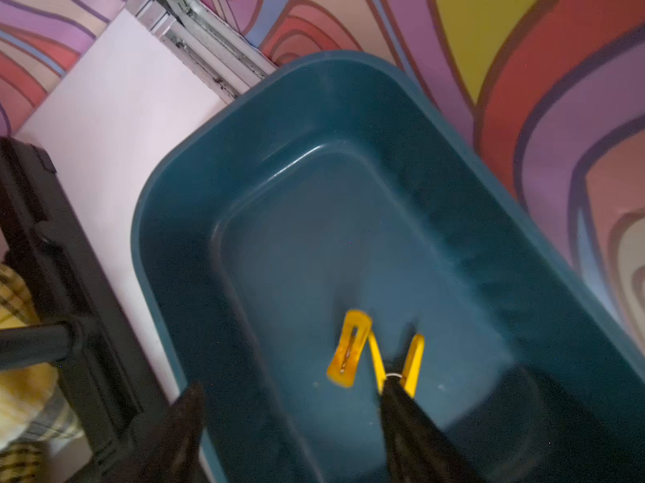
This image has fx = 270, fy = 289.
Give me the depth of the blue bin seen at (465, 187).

The z-distance from the camera to the blue bin seen at (465, 187) is 13.3 cm.

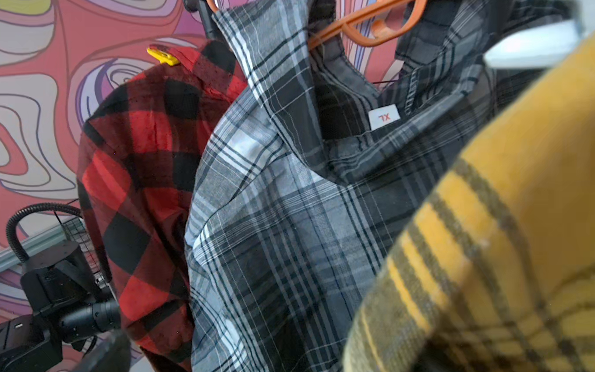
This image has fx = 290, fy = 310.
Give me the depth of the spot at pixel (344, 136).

The z-distance from the camera to the spot at pixel (344, 136) is 22.2 cm.

